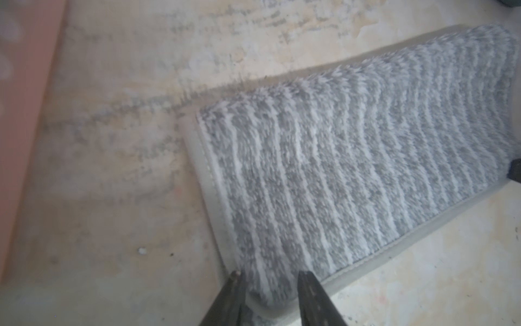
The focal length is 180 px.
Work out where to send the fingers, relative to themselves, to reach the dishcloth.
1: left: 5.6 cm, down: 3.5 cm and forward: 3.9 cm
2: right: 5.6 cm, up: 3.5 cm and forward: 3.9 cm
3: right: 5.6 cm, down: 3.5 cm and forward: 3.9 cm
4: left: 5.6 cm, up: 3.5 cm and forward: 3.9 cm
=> 2
